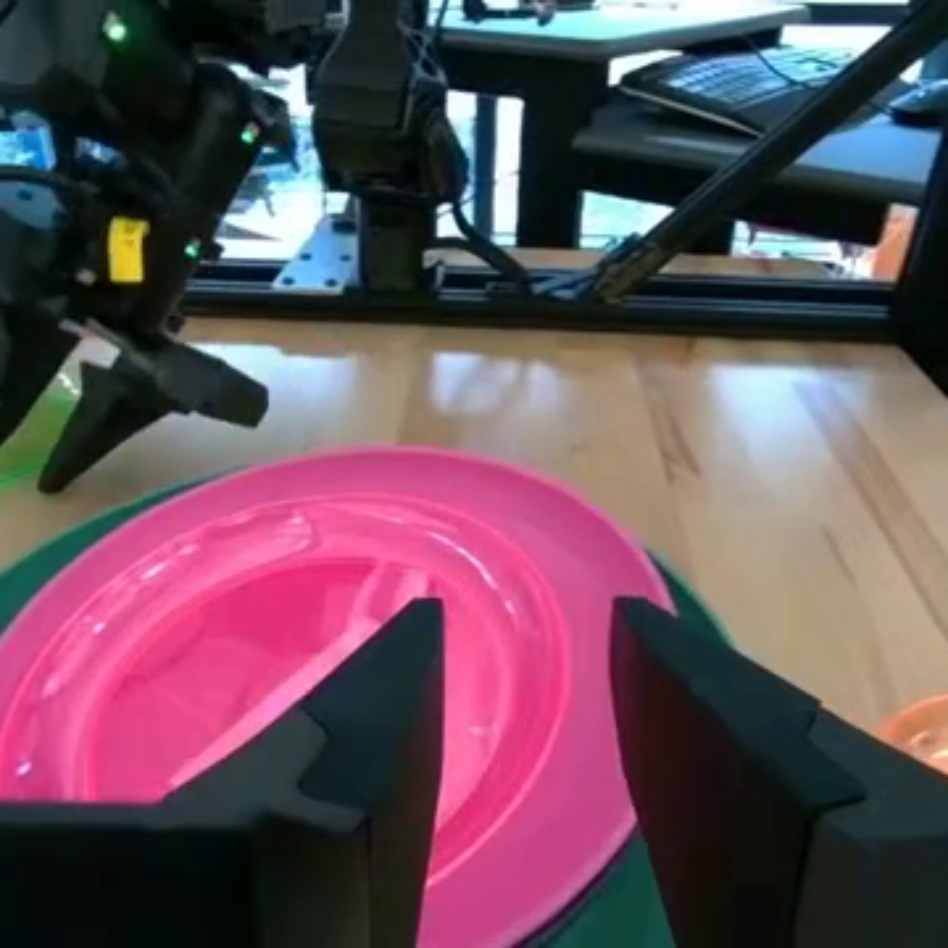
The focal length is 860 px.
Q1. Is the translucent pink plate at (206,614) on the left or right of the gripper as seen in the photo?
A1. left

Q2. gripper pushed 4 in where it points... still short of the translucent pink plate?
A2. yes

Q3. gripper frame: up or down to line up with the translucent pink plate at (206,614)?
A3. down

